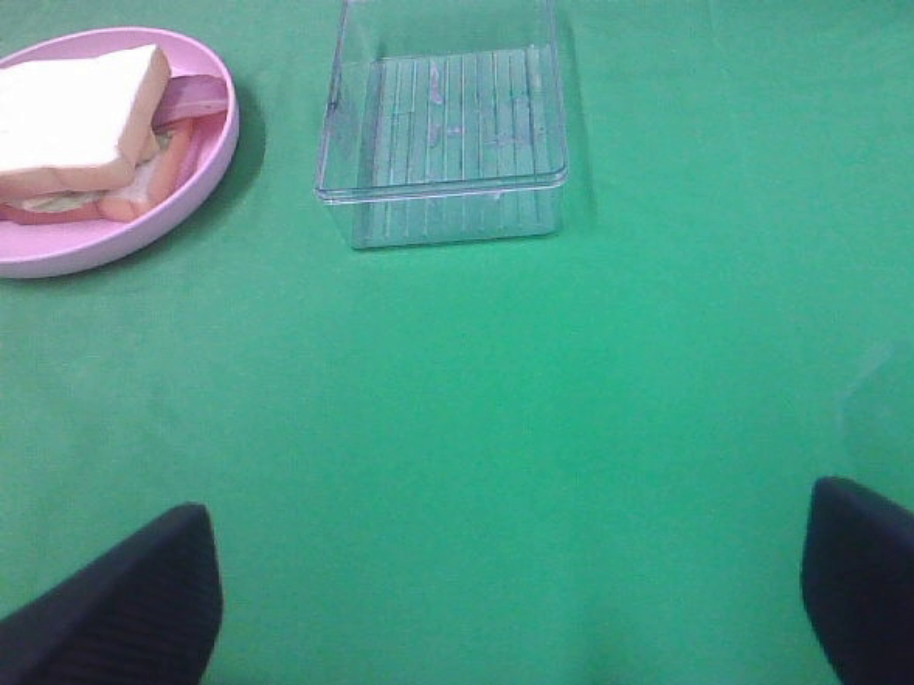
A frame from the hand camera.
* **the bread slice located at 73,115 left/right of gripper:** Left.
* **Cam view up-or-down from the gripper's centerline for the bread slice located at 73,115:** Up.
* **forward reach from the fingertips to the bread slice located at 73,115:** 373 millimetres.
